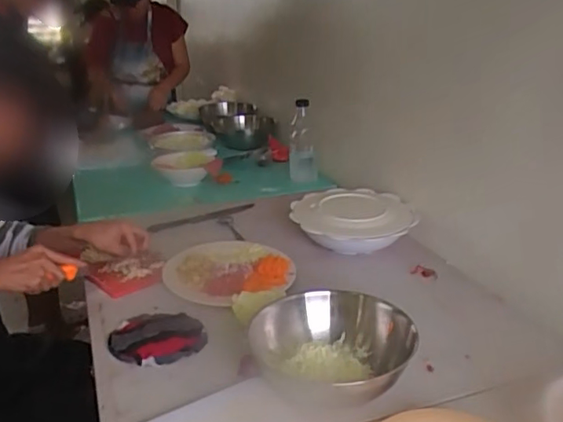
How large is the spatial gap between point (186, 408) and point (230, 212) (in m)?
0.727

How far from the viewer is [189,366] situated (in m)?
0.847

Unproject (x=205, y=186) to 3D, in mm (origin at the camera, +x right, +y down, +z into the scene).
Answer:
(-220, -70, 1587)

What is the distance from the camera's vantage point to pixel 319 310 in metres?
0.880

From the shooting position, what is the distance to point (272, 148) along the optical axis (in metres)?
1.747

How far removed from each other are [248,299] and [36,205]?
0.521 metres

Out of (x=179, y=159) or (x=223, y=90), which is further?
(x=223, y=90)

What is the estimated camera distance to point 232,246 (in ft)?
3.914

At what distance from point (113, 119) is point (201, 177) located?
773 mm

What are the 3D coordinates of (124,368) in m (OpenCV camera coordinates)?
(-0.240, 0.241, 0.838)

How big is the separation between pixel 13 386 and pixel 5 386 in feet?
0.047

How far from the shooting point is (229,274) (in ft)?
3.554

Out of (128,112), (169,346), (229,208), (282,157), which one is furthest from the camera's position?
(128,112)

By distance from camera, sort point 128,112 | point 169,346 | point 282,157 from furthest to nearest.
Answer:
point 128,112 > point 282,157 > point 169,346

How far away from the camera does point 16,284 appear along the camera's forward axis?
89.8 cm

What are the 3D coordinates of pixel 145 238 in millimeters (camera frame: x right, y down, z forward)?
(-279, 56, 1125)

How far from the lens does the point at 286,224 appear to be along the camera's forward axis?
4.270ft

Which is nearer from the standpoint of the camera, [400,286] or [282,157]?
[400,286]

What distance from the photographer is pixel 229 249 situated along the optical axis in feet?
3.856

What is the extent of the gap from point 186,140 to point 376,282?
97.8cm

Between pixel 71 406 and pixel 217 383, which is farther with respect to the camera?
pixel 71 406

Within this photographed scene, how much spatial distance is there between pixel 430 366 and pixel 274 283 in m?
0.336

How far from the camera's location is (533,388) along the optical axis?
0.788m
